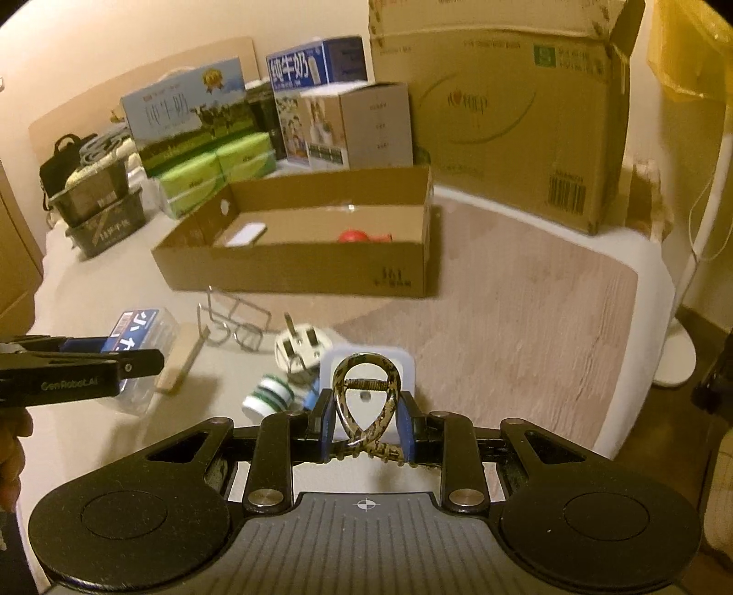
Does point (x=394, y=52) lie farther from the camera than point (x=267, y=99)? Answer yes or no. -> no
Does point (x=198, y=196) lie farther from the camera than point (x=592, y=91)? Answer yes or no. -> yes
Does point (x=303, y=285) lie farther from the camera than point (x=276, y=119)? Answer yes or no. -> no
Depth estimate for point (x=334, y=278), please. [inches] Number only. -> 13.5
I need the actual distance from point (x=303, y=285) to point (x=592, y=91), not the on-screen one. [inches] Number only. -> 16.4
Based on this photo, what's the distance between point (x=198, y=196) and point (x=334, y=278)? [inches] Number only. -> 18.2
